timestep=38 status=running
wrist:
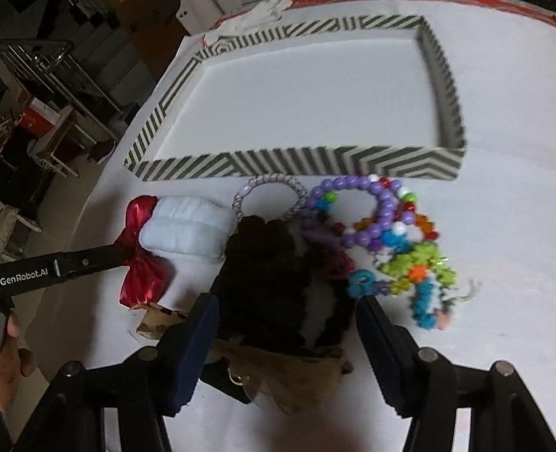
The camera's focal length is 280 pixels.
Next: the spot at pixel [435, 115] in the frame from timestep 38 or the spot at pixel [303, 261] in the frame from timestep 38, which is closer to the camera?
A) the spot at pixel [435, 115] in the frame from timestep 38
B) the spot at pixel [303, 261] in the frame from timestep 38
B
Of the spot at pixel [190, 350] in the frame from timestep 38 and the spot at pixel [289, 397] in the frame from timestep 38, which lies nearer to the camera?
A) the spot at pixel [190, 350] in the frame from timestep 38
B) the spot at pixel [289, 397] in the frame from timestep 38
A
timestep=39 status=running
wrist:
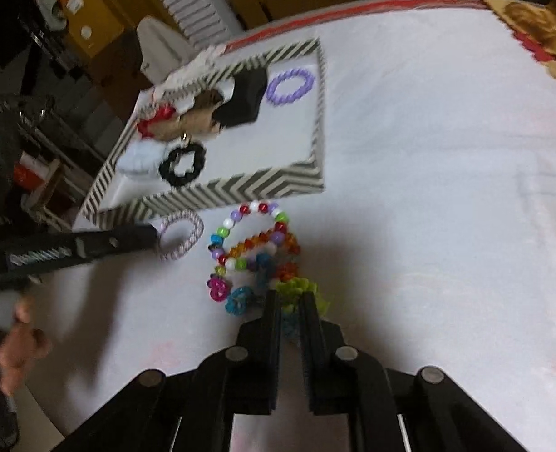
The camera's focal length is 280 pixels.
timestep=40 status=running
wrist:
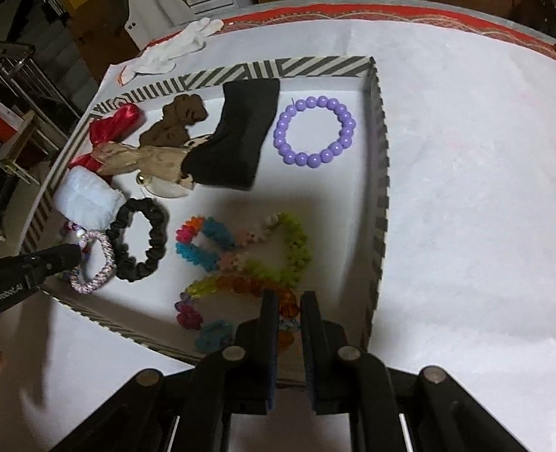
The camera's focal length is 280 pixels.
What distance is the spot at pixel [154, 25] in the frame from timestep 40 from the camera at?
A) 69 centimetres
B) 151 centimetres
A
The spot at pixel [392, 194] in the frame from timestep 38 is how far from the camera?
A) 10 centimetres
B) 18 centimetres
B
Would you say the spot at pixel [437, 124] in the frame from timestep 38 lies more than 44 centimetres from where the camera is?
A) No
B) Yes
A
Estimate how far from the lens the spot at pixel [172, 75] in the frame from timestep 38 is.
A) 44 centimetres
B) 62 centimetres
A
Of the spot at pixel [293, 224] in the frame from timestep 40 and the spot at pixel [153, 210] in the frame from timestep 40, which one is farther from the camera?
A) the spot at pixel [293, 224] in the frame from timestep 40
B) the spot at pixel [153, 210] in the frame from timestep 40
B
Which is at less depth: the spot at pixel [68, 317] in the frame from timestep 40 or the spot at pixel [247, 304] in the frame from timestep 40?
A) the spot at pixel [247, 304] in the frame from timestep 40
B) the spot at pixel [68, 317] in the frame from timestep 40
A
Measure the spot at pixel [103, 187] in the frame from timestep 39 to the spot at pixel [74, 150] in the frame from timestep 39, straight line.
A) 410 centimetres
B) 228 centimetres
B
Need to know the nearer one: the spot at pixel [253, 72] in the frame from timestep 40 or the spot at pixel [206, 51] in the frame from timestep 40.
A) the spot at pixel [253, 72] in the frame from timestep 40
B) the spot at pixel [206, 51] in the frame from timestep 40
A
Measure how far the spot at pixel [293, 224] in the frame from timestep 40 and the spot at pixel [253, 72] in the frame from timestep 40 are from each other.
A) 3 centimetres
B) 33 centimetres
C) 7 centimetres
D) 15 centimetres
D
